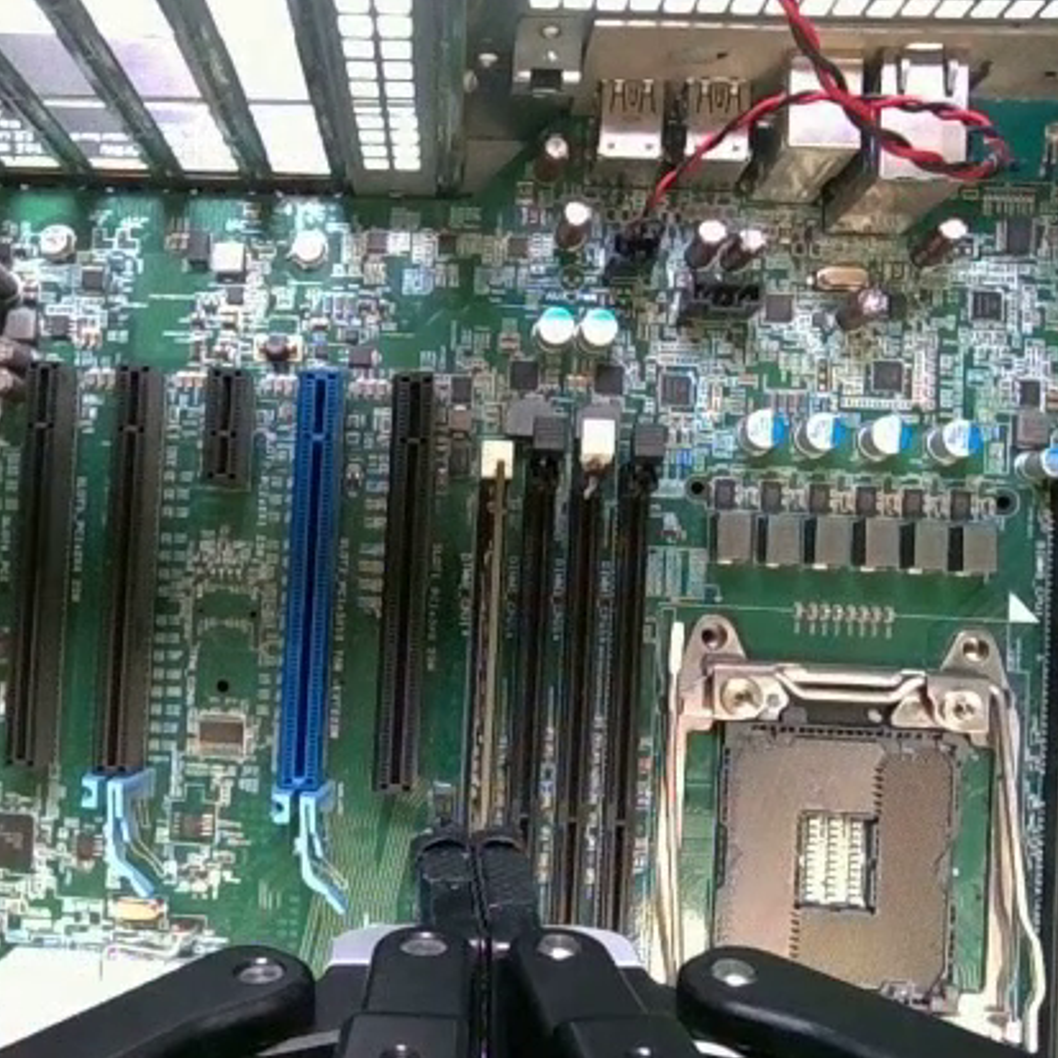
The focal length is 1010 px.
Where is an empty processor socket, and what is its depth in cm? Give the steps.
Location: (838, 841)
Endpoints: (727, 852), (944, 862)
Size in the image = √((944 − 727)² + (862 − 852)²) = 217 px
Physical size ≈ 4.6 cm
Distance from the camera = focal length × physical size ÷ size in the image = 1010 × 4.6 ÷ 217 = 21.4 cm
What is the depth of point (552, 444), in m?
0.203
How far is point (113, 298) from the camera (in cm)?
22.9
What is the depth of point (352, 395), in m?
0.226
